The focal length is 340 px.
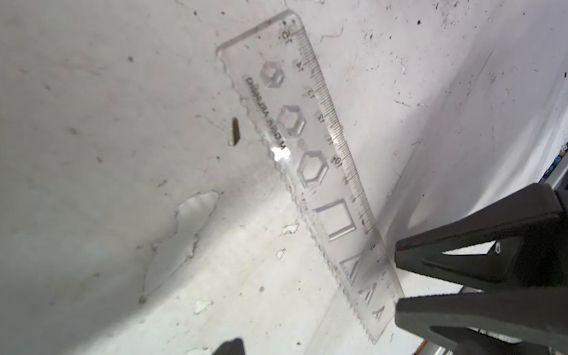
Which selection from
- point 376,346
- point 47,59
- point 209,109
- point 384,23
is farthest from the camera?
point 376,346

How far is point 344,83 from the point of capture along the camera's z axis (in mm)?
133

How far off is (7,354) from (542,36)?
12.11 inches

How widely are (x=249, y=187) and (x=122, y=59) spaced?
0.167ft

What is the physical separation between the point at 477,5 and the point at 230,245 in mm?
168

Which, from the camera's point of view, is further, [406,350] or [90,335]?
[406,350]

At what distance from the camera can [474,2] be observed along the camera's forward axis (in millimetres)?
161

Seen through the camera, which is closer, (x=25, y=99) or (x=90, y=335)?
(x=25, y=99)

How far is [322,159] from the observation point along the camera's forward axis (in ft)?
0.447

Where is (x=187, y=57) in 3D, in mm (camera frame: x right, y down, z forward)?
(-26, -32, 104)

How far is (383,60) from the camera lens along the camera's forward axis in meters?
0.140

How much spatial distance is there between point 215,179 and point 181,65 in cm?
3.4

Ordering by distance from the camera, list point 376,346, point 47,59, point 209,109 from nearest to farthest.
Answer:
point 47,59 → point 209,109 → point 376,346

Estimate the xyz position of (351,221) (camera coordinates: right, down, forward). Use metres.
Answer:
(0.032, 0.019, 0.154)

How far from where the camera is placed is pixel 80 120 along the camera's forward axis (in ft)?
0.316

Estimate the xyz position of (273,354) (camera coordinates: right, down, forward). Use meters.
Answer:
(-0.003, 0.070, 0.149)

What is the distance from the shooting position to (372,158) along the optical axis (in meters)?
0.151

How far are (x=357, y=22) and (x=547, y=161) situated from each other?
0.256 meters

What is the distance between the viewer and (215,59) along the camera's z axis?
107 millimetres

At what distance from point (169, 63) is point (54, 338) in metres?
0.076

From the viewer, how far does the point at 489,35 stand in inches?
6.92

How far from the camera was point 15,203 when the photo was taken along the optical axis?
9.5 centimetres

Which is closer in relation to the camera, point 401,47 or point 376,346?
point 401,47
